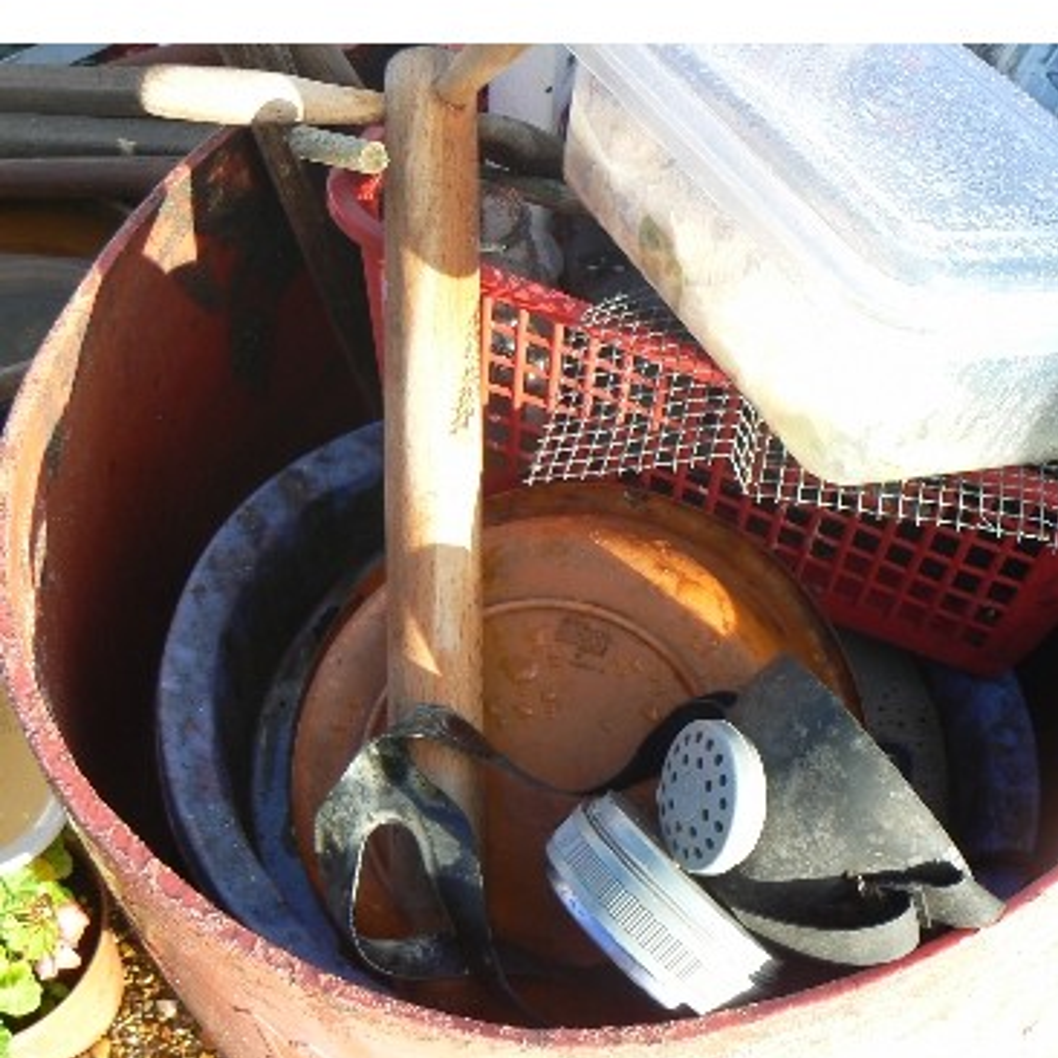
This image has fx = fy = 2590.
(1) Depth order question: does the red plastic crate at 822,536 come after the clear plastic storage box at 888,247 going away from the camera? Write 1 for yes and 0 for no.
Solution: 1
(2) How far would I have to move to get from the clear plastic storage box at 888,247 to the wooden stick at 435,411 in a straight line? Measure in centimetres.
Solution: 17.3 centimetres
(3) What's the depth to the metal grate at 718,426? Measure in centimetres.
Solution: 90.0 centimetres
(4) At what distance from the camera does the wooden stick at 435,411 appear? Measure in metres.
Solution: 0.871 metres
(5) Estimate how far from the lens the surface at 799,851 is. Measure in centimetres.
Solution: 80.0 centimetres
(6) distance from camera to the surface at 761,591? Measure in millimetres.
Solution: 925 millimetres
